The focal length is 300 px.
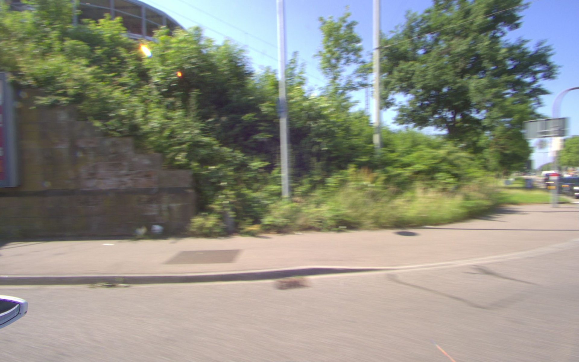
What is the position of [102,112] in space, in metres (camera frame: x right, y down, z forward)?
(-5.15, -1.97, 8.15)

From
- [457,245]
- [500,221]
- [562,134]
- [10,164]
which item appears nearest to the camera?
[457,245]

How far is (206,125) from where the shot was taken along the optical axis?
9881 mm

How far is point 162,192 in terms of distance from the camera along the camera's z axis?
25.4ft

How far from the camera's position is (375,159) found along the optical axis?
12.7m

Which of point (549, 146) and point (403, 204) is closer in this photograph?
point (403, 204)

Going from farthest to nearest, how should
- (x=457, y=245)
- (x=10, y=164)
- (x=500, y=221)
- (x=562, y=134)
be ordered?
(x=562, y=134)
(x=500, y=221)
(x=10, y=164)
(x=457, y=245)

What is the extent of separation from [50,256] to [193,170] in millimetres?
3582

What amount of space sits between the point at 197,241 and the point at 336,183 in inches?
167

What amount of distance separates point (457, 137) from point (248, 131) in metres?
28.1

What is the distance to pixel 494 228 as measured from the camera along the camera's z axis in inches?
340

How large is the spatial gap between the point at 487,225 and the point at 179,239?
8911 millimetres

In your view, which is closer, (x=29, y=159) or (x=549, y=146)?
(x=29, y=159)

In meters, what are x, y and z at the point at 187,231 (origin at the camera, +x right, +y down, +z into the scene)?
(-2.66, 1.13, 7.69)

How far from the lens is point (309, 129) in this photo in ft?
35.1

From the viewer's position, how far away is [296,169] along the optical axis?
31.9ft

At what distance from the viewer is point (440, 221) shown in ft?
29.5

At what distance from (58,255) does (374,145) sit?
11.2 m

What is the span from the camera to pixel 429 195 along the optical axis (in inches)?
394

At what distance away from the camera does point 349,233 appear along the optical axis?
25.0 feet

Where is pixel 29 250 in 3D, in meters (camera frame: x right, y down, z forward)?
(-5.92, 1.39, 6.72)

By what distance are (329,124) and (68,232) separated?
8.36 m

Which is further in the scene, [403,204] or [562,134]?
[562,134]
